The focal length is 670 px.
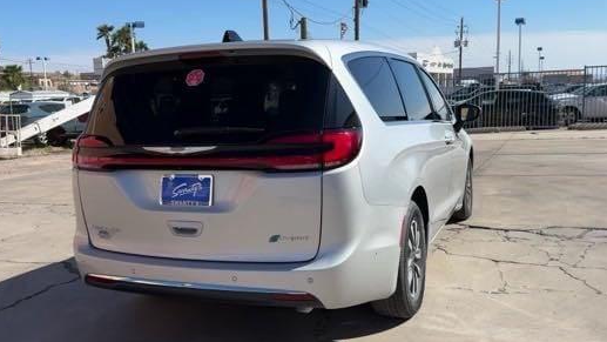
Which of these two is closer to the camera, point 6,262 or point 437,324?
point 437,324

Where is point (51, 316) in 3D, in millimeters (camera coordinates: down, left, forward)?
(1077, 1868, 4871)

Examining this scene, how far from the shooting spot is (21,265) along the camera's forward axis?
6.33 m

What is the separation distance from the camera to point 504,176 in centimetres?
1139

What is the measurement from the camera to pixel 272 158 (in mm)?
3533

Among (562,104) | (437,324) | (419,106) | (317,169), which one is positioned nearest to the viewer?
(317,169)

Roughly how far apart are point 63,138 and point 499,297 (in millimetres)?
20068

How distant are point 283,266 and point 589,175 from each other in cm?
888

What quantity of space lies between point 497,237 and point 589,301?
199cm

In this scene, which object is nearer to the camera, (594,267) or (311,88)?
(311,88)

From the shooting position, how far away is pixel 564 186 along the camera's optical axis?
10.0 meters

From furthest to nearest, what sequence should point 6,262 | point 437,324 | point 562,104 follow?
point 562,104, point 6,262, point 437,324

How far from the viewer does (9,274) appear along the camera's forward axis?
19.7 ft

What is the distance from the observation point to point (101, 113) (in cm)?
418

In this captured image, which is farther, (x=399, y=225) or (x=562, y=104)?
(x=562, y=104)

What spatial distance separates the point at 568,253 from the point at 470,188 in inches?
67.7

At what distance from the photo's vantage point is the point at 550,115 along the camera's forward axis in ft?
76.8

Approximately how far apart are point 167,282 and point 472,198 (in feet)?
18.7

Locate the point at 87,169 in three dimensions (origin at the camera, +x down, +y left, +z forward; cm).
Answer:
(-1, 133, 408)

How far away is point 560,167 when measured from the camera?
486 inches

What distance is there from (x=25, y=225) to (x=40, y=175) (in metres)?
6.18

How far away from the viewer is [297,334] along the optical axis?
4.42 metres

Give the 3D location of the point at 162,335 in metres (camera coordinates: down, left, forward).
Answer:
(1.11, 0.95, 4.47)
